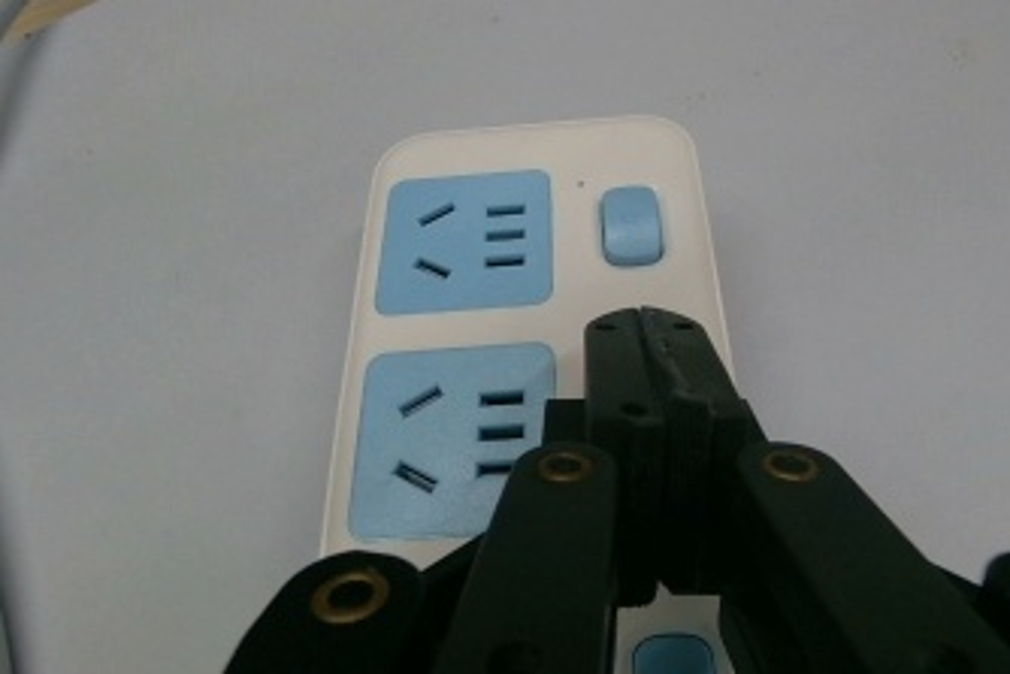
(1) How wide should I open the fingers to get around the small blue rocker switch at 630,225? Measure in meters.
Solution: 0.011 m
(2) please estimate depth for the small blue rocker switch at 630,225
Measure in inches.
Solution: 5.1 in
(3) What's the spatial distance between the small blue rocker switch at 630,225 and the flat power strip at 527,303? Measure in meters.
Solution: 0.026 m
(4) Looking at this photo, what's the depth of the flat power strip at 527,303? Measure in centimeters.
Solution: 12.3 cm
